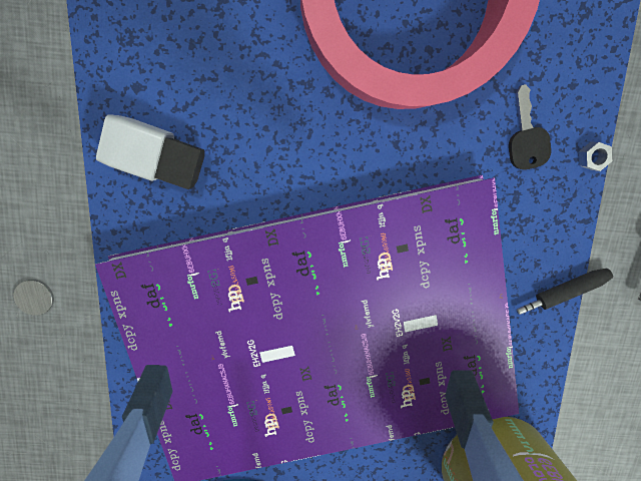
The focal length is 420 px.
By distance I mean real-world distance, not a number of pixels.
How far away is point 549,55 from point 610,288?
133 mm

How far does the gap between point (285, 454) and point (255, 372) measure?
0.181 feet

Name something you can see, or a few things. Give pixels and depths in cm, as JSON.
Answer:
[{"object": "coin", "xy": [33, 297], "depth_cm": 22.4}, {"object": "plug", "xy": [148, 152], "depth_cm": 19.2}, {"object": "book", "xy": [319, 327], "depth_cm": 22.1}, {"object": "key", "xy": [528, 136], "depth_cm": 21.2}, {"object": "nut", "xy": [601, 159], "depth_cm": 21.7}]

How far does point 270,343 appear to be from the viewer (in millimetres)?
222

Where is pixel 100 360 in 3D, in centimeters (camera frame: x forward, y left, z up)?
(23.7, 12.4, -6.8)

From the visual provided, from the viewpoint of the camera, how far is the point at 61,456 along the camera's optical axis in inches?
9.90

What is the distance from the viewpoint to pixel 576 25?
0.203 meters

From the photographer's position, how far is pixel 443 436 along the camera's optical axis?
25.9 centimetres

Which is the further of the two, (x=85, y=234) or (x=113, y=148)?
(x=85, y=234)

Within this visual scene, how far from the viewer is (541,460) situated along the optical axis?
0.218 meters

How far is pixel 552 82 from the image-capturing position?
209mm

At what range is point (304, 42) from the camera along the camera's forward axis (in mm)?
200

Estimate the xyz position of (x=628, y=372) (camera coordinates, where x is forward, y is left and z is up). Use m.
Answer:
(0.253, -0.186, -0.080)

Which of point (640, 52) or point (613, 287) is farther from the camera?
point (613, 287)

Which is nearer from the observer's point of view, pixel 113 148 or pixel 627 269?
pixel 113 148

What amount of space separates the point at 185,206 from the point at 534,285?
196 millimetres

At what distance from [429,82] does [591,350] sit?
18.7cm

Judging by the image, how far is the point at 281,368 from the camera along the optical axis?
226 millimetres
